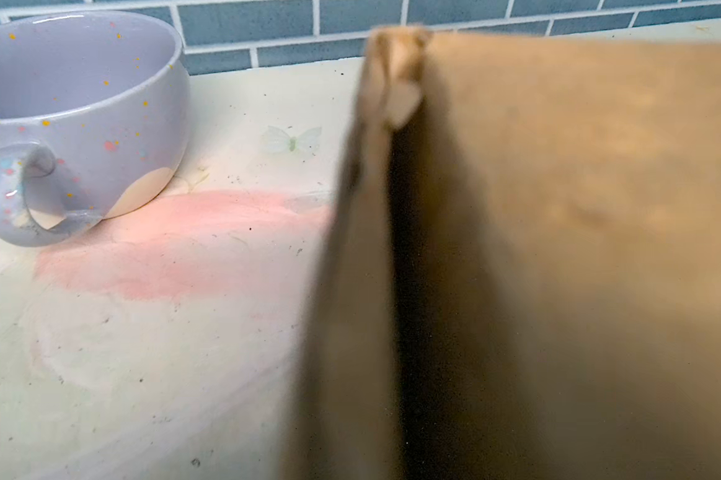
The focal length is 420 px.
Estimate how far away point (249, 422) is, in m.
0.167
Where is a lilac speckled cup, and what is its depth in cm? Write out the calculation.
Position in the image: (53, 98)
Endpoints: (23, 20), (107, 217)
Size in pixels = sqrt((107 - 23)**2 + (217 - 20)**2) = 214 px
Actual size ~ 12.5 cm
Depth = focal length * actual size / size in pixels = 420 * 12.5 / 214 = 24.5 cm
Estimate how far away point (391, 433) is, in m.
0.091
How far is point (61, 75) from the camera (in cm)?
26.0
